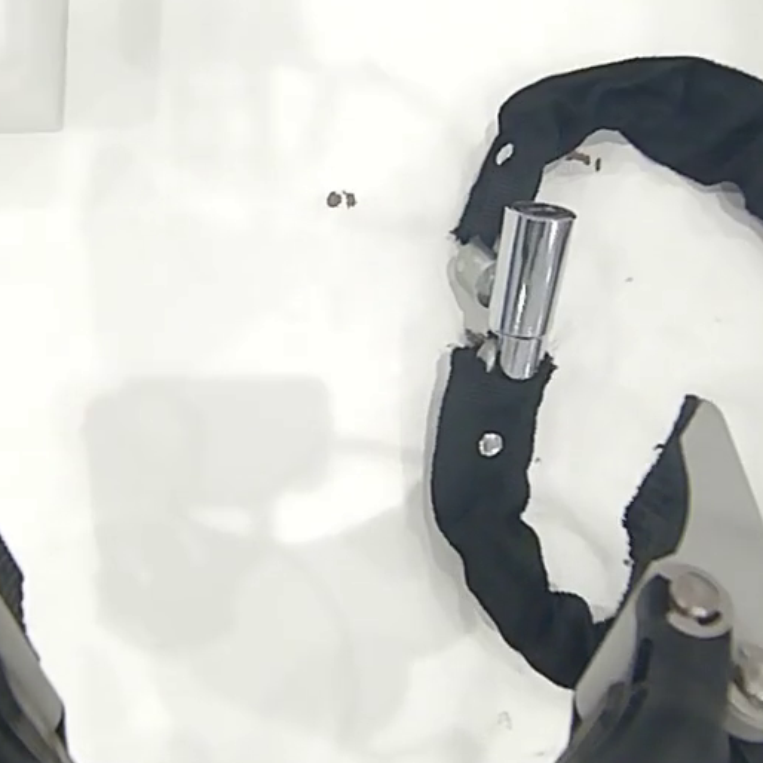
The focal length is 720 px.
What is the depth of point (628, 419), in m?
0.225
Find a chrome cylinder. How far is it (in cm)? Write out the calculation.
Pixel: (529, 256)
Opposite edges: (503, 372), (541, 204)
Apparent size = sqrt((541 - 503)^2 + (372 - 204)^2) = 172 px
True size: about 4.7 cm
Depth = focal length * true size / apparent size = 720 * 4.7 / 172 = 19.7 cm
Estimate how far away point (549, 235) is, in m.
0.187
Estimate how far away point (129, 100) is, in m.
0.238
